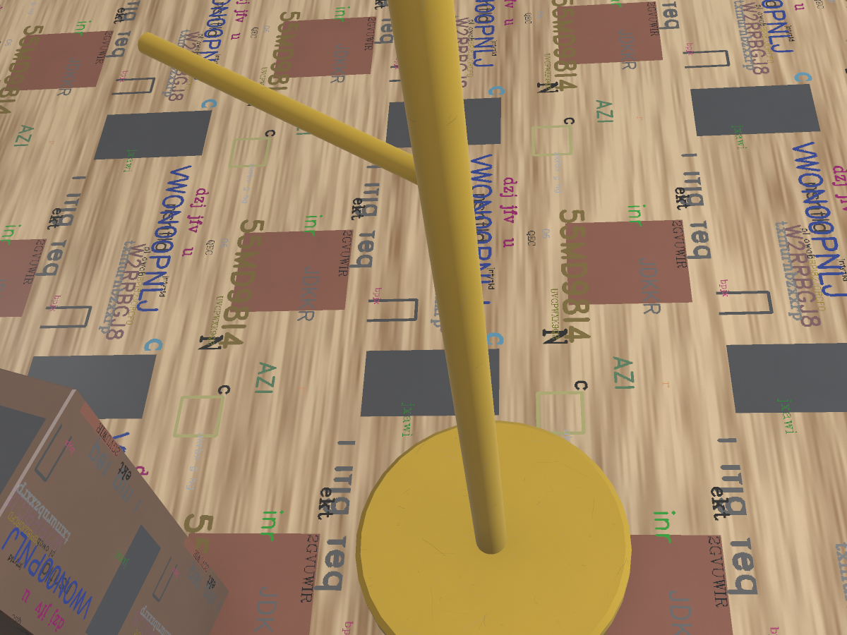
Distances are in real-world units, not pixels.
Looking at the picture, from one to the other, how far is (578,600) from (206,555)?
190mm

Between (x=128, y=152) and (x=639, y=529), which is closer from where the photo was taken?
(x=639, y=529)

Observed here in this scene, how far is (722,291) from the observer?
0.585 meters

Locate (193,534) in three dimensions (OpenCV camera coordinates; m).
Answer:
(-0.120, 0.113, 0.535)

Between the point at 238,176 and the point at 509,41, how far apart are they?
8.41 inches

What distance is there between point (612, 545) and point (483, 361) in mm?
179

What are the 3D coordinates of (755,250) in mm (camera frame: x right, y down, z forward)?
(193, -39, 599)

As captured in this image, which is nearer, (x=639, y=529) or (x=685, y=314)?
(x=639, y=529)

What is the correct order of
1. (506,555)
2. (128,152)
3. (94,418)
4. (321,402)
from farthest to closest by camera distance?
(128,152)
(321,402)
(506,555)
(94,418)

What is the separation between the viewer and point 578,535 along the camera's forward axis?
1.635ft

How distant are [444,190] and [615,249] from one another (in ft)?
1.141

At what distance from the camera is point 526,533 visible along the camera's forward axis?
1.646ft

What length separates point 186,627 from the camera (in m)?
0.476

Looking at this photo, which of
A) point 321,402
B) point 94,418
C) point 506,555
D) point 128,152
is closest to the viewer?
point 94,418

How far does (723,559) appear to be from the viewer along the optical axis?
49.8cm

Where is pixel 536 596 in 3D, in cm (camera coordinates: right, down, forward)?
(5.3, 13.1, 48.3)

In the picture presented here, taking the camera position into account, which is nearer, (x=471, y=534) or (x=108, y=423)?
(x=471, y=534)

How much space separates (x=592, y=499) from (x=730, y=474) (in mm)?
75

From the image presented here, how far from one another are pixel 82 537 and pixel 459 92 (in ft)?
0.736

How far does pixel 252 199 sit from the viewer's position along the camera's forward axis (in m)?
0.663

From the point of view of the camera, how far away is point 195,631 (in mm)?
487

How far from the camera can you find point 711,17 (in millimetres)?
714

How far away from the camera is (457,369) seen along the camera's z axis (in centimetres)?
35.8
